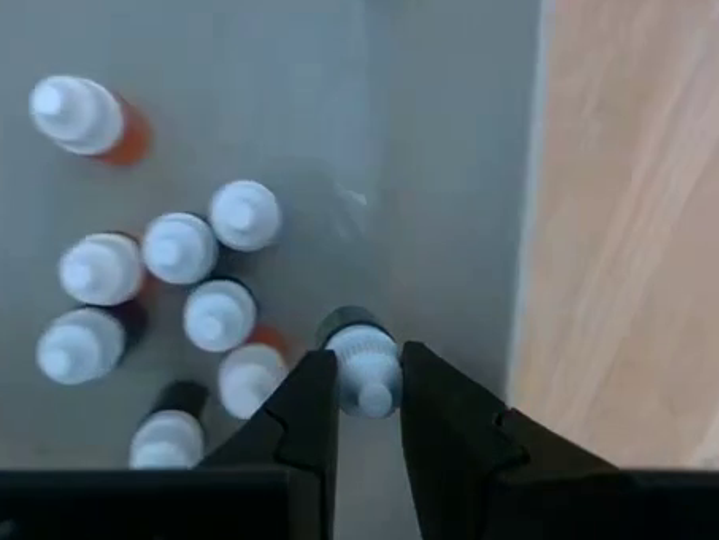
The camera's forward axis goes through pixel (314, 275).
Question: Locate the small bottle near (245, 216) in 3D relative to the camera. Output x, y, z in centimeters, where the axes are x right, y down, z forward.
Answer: (-1.7, -1.4, 12.6)

